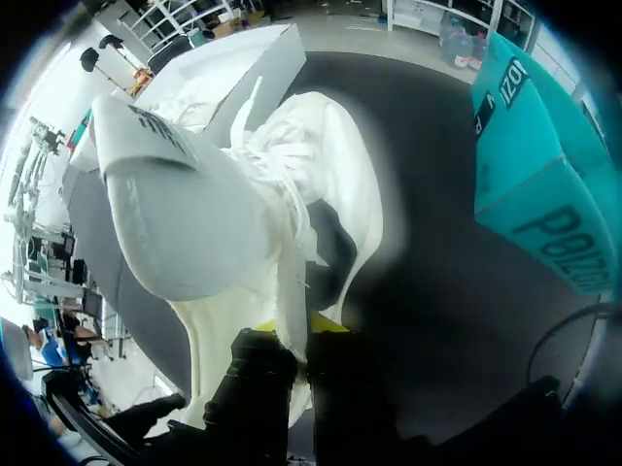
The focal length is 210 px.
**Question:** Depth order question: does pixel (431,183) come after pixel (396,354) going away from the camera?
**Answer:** Yep.

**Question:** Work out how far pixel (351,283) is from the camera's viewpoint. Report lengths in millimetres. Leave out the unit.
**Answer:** 209

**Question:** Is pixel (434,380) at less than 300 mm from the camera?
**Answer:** Yep.

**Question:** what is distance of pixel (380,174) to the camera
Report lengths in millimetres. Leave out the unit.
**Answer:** 226

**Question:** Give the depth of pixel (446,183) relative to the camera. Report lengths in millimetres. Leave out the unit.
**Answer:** 204

